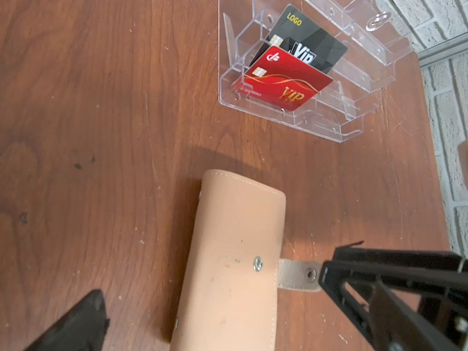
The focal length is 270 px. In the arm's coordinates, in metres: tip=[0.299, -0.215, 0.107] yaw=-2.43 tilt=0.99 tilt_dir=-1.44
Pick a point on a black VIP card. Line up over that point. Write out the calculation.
Black VIP card: at (308, 42)
Where the gripper would land: (137, 270)
Error right in the image ≈ 0.103 m
Error up in the image ≈ 0.166 m
Image right, in the arm's axes = (cos(yaw), sin(yaw)) = (cos(-2.43), sin(-2.43)) = (-0.757, -0.653)
Image up, in the arm's axes = (-sin(yaw), cos(yaw)) = (0.653, -0.757)
Move = error right × image right + error up × image up = 0.103 × (-0.757, -0.653) + 0.166 × (0.653, -0.757) = (0.030, -0.193) m
Target = tip + move = (0.299, -0.215) + (0.030, -0.193) = (0.329, -0.408) m
Distance to move = √(0.030² + (-0.193)²) = 0.195 m
Lined up before moving (within 0.02 m)? 0.195 ≥ 0.02, so no
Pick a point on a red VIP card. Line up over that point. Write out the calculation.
Red VIP card: at (284, 81)
Where the gripper would land: (137, 270)
Error right in the image ≈ 0.103 m
Error up in the image ≈ 0.144 m
Image right, in the arm's axes = (cos(yaw), sin(yaw)) = (cos(-2.43), sin(-2.43)) = (-0.757, -0.653)
Image up, in the arm's axes = (-sin(yaw), cos(yaw)) = (0.653, -0.757)
Move = error right × image right + error up × image up = 0.103 × (-0.757, -0.653) + 0.144 × (0.653, -0.757) = (0.016, -0.176) m
Target = tip + move = (0.299, -0.215) + (0.016, -0.176) = (0.315, -0.391) m
Distance to move = √(0.016² + (-0.176)²) = 0.177 m
Lined up before moving (within 0.02 m)? 0.177 ≥ 0.02, so no
